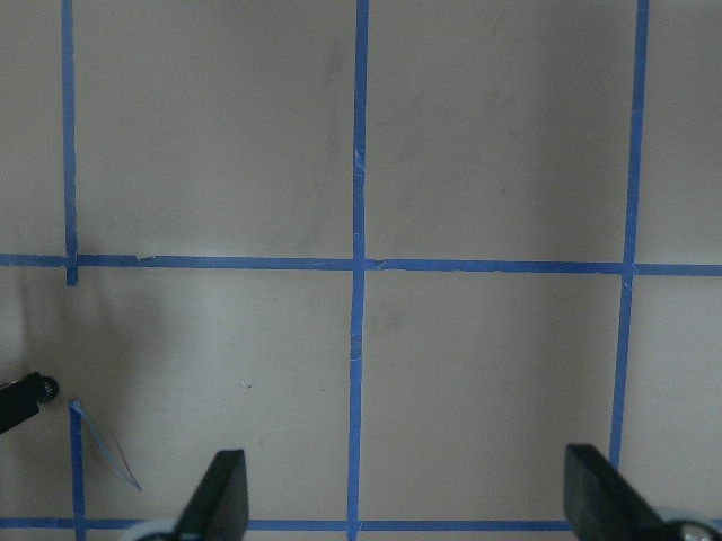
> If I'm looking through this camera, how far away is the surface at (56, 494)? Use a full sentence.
The camera sees the surface at (56, 494) at a depth of 469mm.
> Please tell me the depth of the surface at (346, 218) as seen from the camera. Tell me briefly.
The surface at (346, 218) is at a depth of 452mm.
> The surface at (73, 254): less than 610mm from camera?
yes
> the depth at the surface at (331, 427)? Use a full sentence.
In camera coordinates, the surface at (331, 427) has a depth of 470mm.
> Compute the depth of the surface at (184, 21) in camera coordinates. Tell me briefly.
The depth at the surface at (184, 21) is 433mm.
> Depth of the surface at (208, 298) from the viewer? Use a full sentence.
The surface at (208, 298) has a depth from the camera of 456mm.
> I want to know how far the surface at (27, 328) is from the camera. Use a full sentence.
Relative to the camera, the surface at (27, 328) sits at a depth of 454mm.
